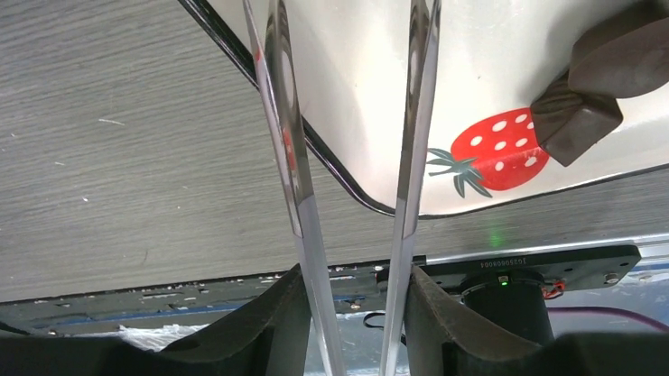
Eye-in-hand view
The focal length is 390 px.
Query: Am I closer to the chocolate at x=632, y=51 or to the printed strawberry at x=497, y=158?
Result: The printed strawberry
